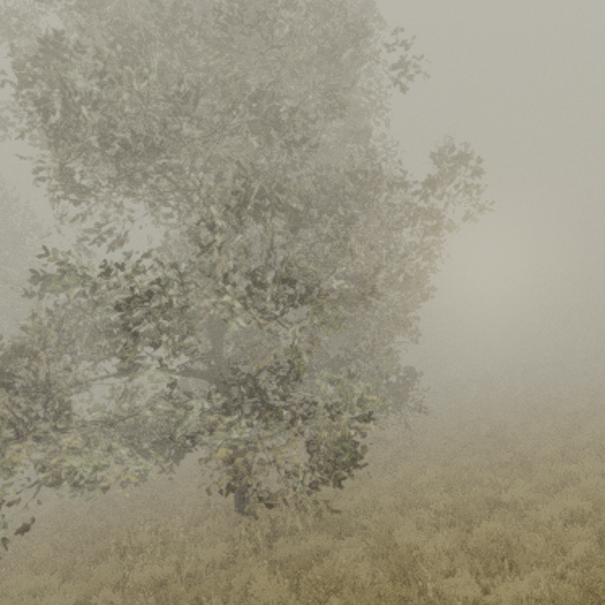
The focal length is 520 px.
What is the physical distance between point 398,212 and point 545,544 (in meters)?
10.6

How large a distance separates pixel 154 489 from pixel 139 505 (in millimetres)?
4193

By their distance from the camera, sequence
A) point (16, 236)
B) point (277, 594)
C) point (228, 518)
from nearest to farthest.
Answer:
point (277, 594) < point (228, 518) < point (16, 236)

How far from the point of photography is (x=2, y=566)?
45.7 feet

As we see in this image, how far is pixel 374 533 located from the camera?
9.71 metres

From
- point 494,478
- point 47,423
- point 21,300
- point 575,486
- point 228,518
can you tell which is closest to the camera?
point 575,486

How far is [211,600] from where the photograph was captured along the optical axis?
8473 mm

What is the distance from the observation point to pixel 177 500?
1712 cm

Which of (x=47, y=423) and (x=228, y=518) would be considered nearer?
(x=47, y=423)

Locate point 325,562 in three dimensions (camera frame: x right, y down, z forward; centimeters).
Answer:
(45, 384, 839)

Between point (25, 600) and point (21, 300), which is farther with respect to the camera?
point (21, 300)

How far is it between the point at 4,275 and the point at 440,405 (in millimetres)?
27424

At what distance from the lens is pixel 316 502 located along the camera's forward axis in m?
11.1

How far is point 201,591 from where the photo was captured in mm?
8862

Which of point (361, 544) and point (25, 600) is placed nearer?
point (361, 544)

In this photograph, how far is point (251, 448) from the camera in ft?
35.8

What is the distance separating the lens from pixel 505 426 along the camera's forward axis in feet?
69.0

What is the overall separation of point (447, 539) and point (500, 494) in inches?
114

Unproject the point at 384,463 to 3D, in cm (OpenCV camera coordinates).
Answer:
(287, 523, 1778)

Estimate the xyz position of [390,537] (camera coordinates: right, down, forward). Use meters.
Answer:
(1.70, 4.22, 9.91)

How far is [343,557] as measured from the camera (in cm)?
947

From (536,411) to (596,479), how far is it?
15.6 m
